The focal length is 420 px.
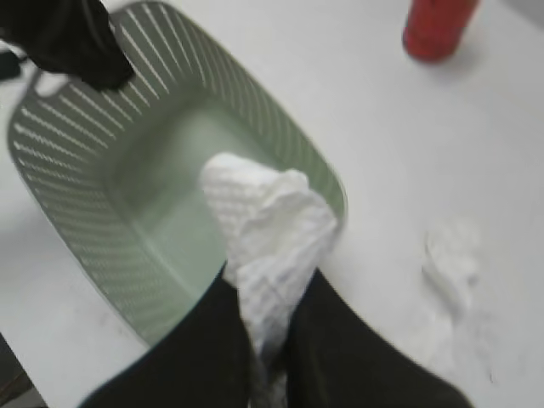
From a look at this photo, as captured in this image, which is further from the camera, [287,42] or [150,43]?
[287,42]

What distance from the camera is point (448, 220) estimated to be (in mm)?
332

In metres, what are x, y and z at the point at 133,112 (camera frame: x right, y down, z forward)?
(-0.121, -0.066, 0.363)

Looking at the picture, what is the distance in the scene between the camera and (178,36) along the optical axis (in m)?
0.339

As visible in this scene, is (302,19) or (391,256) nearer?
(391,256)

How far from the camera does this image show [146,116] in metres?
0.373

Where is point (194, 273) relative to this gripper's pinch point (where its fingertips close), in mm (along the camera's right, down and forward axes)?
(-64, 44, 221)

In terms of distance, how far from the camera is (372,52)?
1.253ft

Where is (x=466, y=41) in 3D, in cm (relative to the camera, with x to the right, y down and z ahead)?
(17.0, -13.0, 37.1)

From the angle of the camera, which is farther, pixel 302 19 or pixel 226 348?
pixel 302 19

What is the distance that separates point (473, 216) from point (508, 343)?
9.5 cm

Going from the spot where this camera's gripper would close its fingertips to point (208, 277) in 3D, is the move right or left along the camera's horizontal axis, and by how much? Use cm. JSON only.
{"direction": "left", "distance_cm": 5.2}

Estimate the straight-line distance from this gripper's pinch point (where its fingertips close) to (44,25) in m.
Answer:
0.204

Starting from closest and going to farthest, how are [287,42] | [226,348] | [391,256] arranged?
[226,348] → [391,256] → [287,42]

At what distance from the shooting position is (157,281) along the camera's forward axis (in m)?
0.332

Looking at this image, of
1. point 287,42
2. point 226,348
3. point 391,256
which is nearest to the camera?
point 226,348

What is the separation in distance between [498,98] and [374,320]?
0.213 metres

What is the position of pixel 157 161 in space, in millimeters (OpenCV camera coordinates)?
(-104, -24, 375)

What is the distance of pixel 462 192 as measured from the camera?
33.7cm

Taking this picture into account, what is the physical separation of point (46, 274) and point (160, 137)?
0.507 ft

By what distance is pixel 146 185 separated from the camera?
0.370m

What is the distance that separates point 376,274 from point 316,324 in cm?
26.3

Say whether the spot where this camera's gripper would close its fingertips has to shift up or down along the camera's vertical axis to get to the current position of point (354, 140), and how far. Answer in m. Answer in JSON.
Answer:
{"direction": "up", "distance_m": 0.067}

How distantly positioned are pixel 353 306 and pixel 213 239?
0.124m

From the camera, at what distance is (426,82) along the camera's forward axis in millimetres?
366

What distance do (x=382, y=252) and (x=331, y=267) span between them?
0.137 ft

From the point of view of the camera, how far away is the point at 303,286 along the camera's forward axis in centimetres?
9.1
